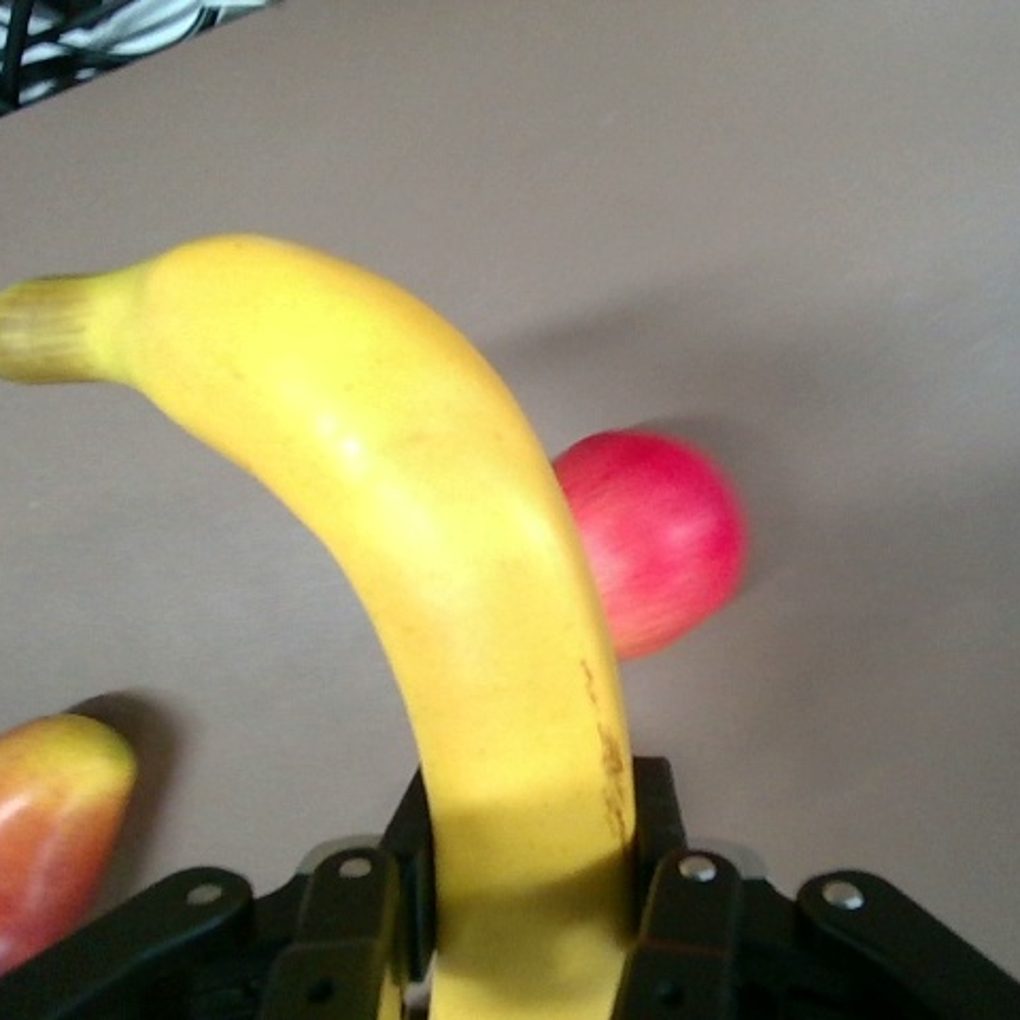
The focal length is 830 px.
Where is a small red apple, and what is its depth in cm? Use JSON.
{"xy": [657, 511], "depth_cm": 25.0}
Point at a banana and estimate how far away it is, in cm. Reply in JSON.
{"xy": [294, 360], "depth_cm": 11.3}
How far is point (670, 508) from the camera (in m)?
0.25
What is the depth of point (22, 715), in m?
0.34
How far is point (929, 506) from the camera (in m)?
0.31
